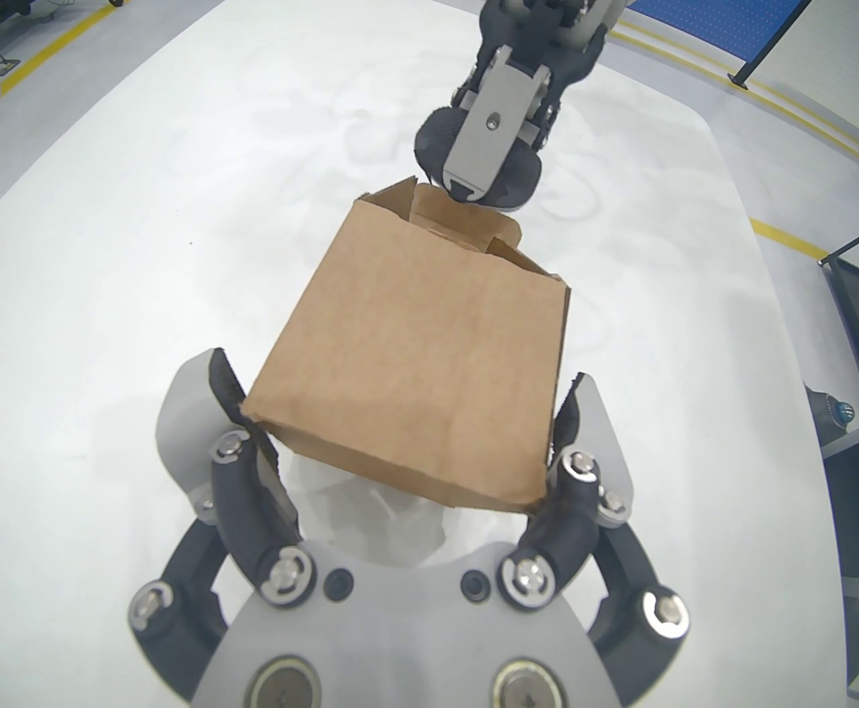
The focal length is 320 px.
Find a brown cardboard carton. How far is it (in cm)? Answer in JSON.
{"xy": [410, 369], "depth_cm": 8.8}
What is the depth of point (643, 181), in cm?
29.6
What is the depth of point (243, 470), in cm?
7.6
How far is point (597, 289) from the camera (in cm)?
22.7
